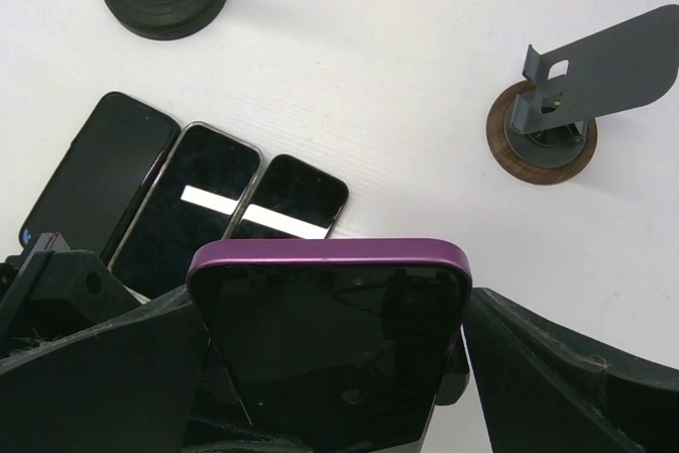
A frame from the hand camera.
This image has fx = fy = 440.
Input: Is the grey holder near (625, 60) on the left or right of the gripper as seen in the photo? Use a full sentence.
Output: Aligning the TCP with the grey holder near (625, 60) requires a shift to the right.
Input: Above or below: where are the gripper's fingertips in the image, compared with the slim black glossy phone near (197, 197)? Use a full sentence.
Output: In the image, the gripper's fingertips are below the slim black glossy phone near (197, 197).
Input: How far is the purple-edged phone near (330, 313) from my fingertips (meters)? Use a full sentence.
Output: From the fingertips, the distance to the purple-edged phone near (330, 313) comes to 0.032 meters.
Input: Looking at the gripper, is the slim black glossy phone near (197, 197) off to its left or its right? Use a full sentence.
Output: With respect to the fingers, the slim black glossy phone near (197, 197) is located on the left.
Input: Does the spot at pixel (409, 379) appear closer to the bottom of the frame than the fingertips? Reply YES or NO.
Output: YES.
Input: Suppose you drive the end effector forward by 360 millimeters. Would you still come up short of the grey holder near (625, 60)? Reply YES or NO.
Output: NO
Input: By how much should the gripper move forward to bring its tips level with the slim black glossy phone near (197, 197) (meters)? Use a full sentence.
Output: To be level with the slim black glossy phone near (197, 197), the gripper must still advance 0.174 meters.
